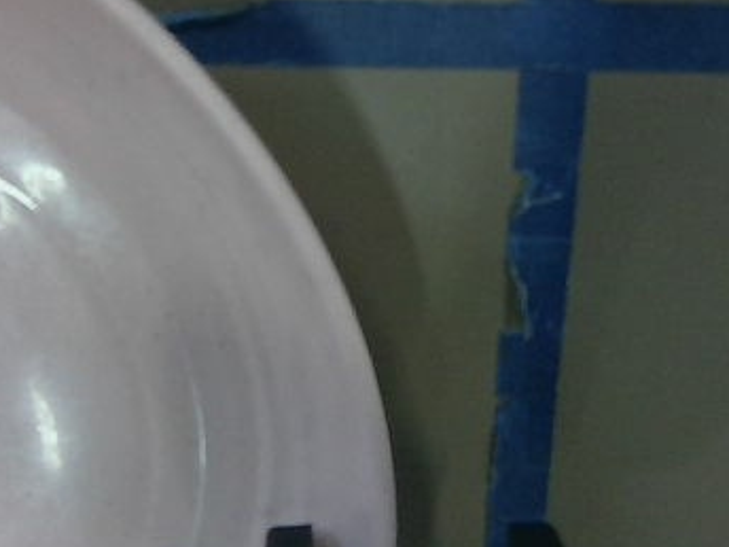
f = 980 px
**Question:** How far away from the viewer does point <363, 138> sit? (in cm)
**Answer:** 15.0 cm

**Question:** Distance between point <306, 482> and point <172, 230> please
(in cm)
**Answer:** 4.5 cm

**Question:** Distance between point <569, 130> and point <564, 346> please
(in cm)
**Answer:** 3.6 cm

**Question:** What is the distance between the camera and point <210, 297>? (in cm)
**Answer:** 14.8 cm

